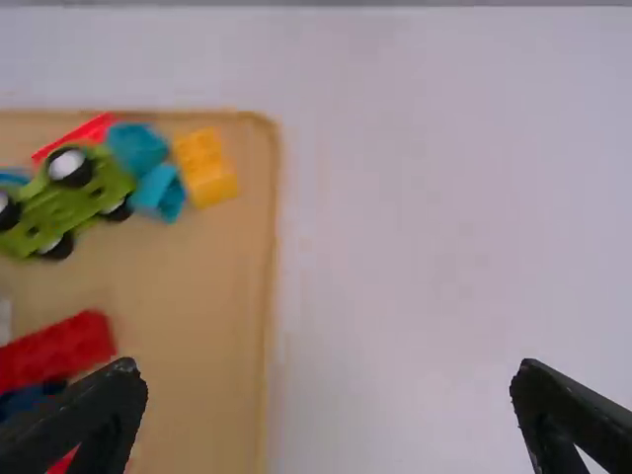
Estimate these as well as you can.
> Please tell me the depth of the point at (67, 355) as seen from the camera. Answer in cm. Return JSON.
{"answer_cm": 23.1}
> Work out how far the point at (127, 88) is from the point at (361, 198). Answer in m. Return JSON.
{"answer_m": 0.223}
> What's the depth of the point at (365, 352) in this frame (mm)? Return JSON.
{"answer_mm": 250}
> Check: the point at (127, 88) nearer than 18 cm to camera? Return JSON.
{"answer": false}
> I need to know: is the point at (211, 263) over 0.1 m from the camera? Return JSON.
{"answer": true}
